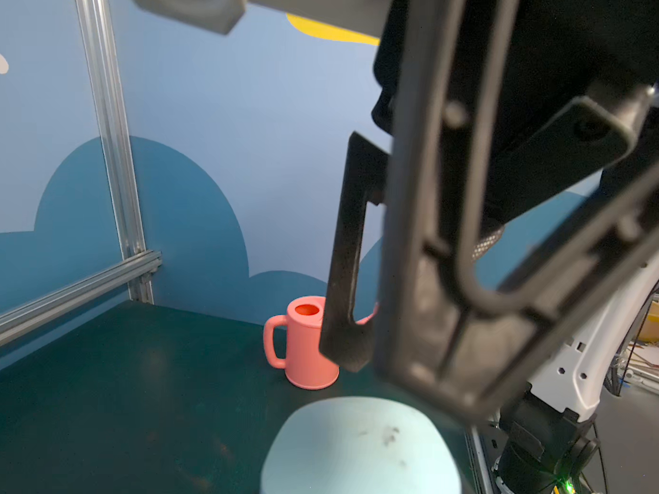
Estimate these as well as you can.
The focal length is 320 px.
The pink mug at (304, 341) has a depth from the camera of 18.2 in.
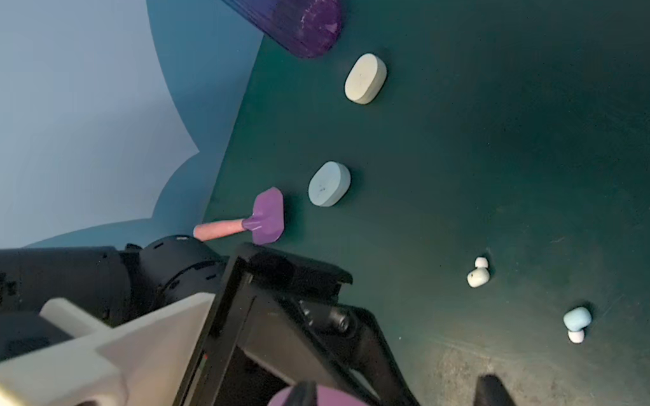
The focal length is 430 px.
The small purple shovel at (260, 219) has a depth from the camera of 25.2 in.
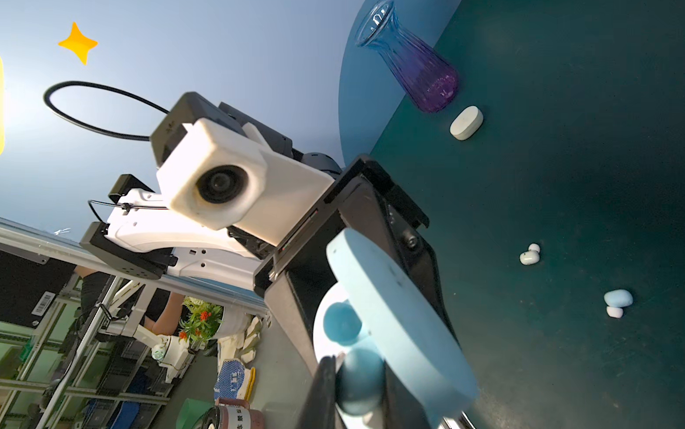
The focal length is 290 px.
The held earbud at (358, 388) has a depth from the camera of 3.4 in.
